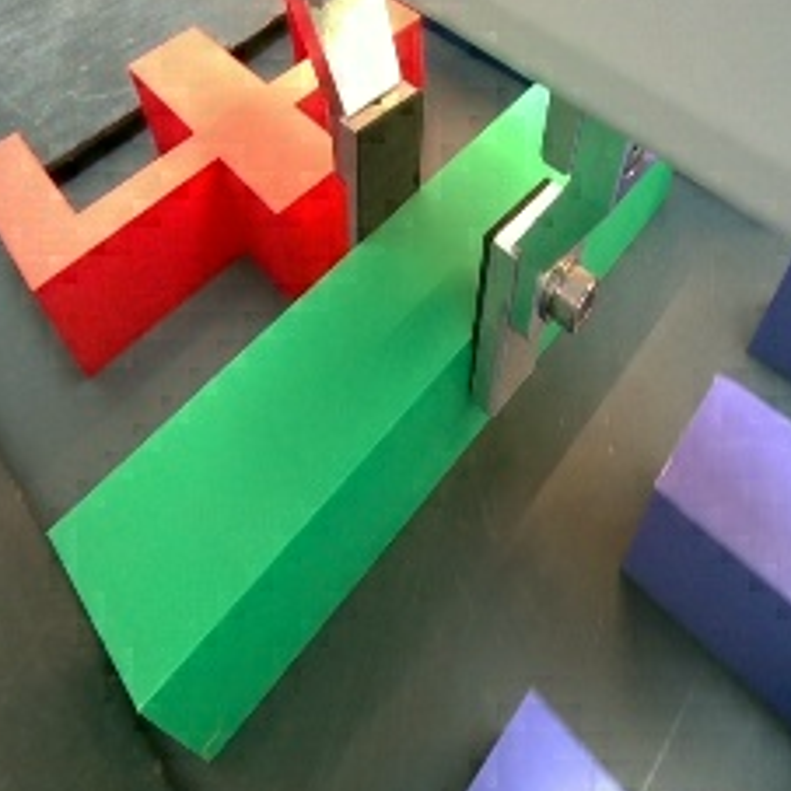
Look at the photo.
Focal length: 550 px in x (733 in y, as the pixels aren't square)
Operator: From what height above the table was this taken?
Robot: 131 millimetres
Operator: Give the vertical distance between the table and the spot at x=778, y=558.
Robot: 30 millimetres
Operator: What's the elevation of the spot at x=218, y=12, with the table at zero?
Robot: 18 millimetres
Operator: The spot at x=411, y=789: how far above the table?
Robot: 0 millimetres
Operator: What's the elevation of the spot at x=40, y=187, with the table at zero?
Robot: 29 millimetres
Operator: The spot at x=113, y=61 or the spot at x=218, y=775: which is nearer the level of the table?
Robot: the spot at x=218, y=775
